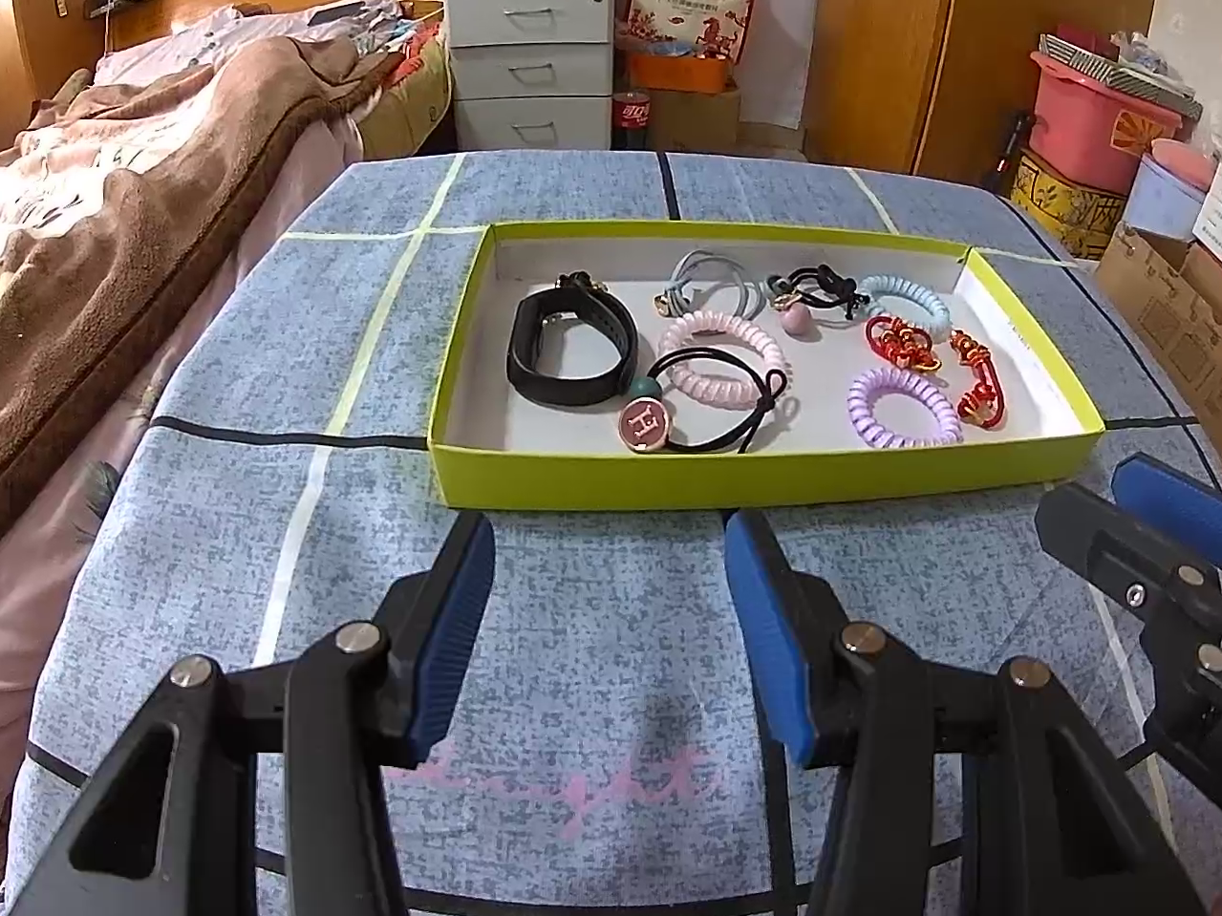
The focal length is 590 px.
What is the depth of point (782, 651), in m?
0.078
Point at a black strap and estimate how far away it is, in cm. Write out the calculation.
Location: (575, 295)
Edge pixels: (510, 338), (636, 338)
Size in pixels = 636 - 510 = 126 px
Real size ≈ 5.3 cm
Distance from the camera = focal length · real size / size in pixels = 590 · 5.3 / 126 = 24.8 cm
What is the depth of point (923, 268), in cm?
30.4
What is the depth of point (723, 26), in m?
1.408
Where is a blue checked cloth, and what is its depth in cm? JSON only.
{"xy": [607, 799], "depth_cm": 12.9}
